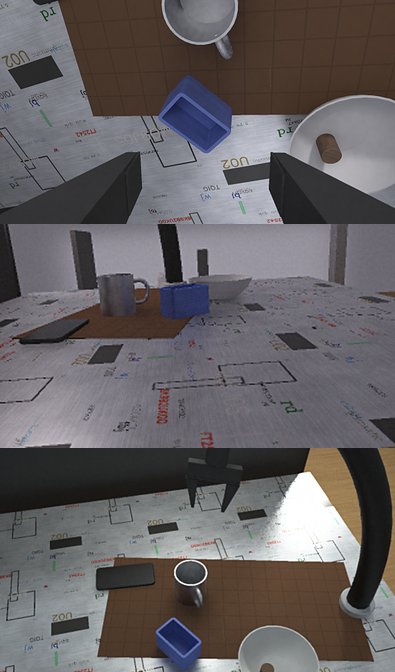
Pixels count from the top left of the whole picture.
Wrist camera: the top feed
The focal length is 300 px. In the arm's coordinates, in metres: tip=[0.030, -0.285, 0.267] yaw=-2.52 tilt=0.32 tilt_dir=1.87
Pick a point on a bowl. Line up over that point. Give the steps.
Bowl: pixel (355, 139)
Spot straight below the gripper: (231, 9)
Gap right in the picture ≈ 0.207 m
Gap up in the picture ≈ -0.200 m
Picture right, in the arm's axes = (cos(yaw), sin(yaw)) = (cos(-2.52), sin(-2.52)) = (-0.813, -0.582)
Picture up, in the arm's axes = (-sin(yaw), cos(yaw)) = (0.582, -0.813)
Move = gap right × picture right + gap up × picture up = 0.207 × (-0.813, -0.582) + (-0.200) × (0.582, -0.813) = (-0.285, 0.042) m
Target = tip + move = (0.030, -0.285) + (-0.285, 0.042) = (-0.255, -0.243) m
Length of the move = √((-0.285)² + 0.042²) = 0.288 m
Already lined up (within 0.02 m)? 0.288 ≥ 0.02, so no
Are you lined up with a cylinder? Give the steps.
Cylinder: pixel (328, 149)
Spot straight below the gripper: (231, 9)
Gap right in the picture ≈ 0.155 m
Gap up in the picture ≈ -0.192 m
Picture right, in the arm's axes = (cos(yaw), sin(yaw)) = (cos(-2.52), sin(-2.52)) = (-0.813, -0.582)
Picture up, in the arm's axes = (-sin(yaw), cos(yaw)) = (0.582, -0.813)
Move = gap right × picture right + gap up × picture up = 0.155 × (-0.813, -0.582) + (-0.192) × (0.582, -0.813) = (-0.238, 0.066) m
Target = tip + move = (0.030, -0.285) + (-0.238, 0.066) = (-0.208, -0.219) m
Length of the move = √((-0.238)² + 0.066²) = 0.247 m
Lined up (within 0.02 m)? 0.247 ≥ 0.02, so no
